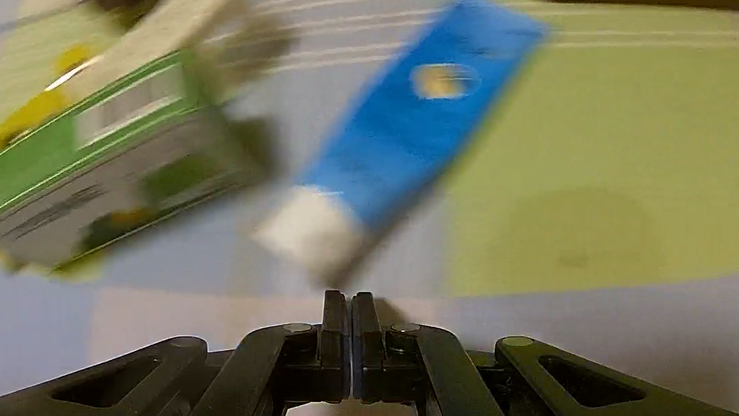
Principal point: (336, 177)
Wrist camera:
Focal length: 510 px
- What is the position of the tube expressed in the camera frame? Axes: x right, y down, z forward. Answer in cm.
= (2.2, -2.0, 18.1)
